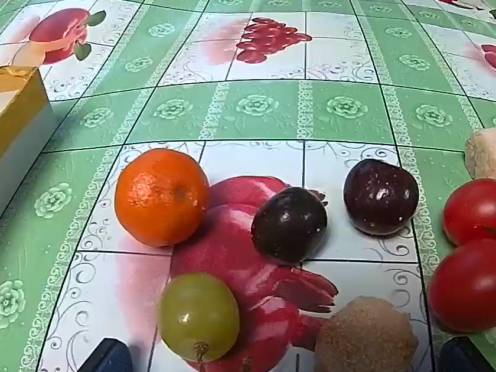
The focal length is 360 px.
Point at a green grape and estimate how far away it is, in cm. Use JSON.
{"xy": [196, 306], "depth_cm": 10.0}
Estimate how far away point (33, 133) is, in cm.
16.1
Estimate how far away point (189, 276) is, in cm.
10.7
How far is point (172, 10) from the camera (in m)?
0.28
